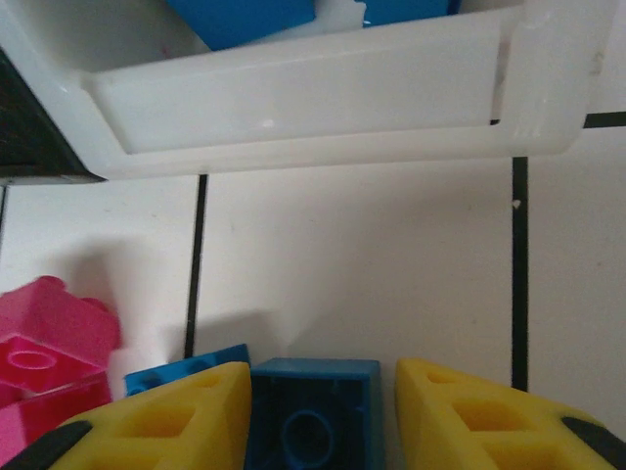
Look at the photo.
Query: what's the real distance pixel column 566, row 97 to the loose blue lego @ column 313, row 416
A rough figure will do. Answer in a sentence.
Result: Between pixel column 566, row 97 and the loose blue lego @ column 313, row 416, the distance is 0.09 m.
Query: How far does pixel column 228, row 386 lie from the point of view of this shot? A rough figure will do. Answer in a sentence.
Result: The camera is separated from pixel column 228, row 386 by 0.08 m.
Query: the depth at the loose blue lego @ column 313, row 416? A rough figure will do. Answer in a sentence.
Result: The depth of the loose blue lego @ column 313, row 416 is 0.10 m.
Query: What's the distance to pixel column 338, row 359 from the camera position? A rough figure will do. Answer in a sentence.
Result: Pixel column 338, row 359 lies at roughly 0.11 m from the camera.
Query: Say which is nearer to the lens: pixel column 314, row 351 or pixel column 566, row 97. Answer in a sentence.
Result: Of pixel column 314, row 351 and pixel column 566, row 97, the shallower in depth is pixel column 566, row 97.
